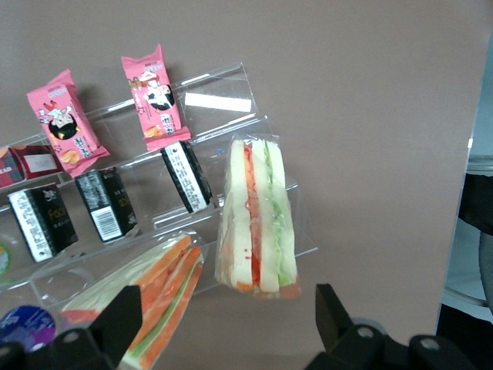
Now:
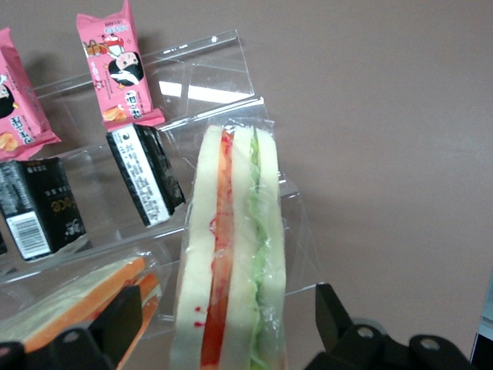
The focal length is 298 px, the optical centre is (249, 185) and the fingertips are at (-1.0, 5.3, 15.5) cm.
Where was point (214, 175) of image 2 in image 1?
[243, 174]
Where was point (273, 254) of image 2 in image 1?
[285, 221]
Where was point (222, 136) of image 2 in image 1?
[244, 148]
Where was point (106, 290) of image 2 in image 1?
[172, 255]
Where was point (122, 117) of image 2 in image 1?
[159, 134]
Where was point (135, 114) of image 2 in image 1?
[169, 131]
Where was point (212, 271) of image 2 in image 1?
[250, 230]
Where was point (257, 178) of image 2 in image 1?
[271, 174]
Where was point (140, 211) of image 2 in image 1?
[185, 203]
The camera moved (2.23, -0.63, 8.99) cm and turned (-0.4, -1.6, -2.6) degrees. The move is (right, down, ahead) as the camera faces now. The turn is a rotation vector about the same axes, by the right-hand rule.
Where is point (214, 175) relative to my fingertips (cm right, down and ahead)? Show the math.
In image 1: (243, 174)
Lens distortion: small
Corrected for the turn = (243, 174) rotated by (0.4, 1.6, 2.6) degrees = (252, 172)
Parallax in x = 252 - 214 = 38 px
Pixels from centre = 252 - 249 = 3 px
Depth = (focal length * move right - pixels from centre * move ahead) / parallax = (298 * 2.23 - 3 * 8.99) / 38 = (664.54 - 26.97) / 38 = 637.57 / 38 = 16.8 cm
Right of the camera = (x - centre x) * depth / focal length = (214 - 249) * 16.8 / 298 = -2.0 cm
Down from the camera = (y - centre y) * depth / focal length = (175 - 185) * 16.8 / 298 = -0.6 cm
Offset = (right, down, depth) - fingertips = (-2.0, -0.6, 16.8) - (-1.0, 5.3, 15.5) = (-1.0, -5.9, 1.3) cm
Would closing now pinch that exact spot? no
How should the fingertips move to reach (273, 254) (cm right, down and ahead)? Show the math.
In image 1: (285, 221)
Lens distortion: small
Corrected for the turn = (285, 221) rotated by (0.4, 1.6, 2.6) degrees = (292, 221)
Parallax in y = 221 - 254 = -33 px
Pixels from centre = 221 - 185 = 36 px
Depth = (focal length * move down - pixels from centre * move ahead) / parallax = (298 * (-0.63) - 36 * 8.99) / (-33) = (-187.74 - 323.64) / (-33) = -511.38 / (-33) = 15.5 cm
Right of the camera = (x - centre x) * depth / focal length = (273 - 249) * 15.5 / 298 = 1.2 cm
Down from the camera = (y - centre y) * depth / focal length = (254 - 185) * 15.5 / 298 = 3.6 cm
Offset = (right, down, depth) - fingertips = (1.2, 3.6, 15.5) - (-1.0, 5.3, 15.5) = (2.2, -1.7, 0.0) cm
Would closing now pinch that exact spot? maybe
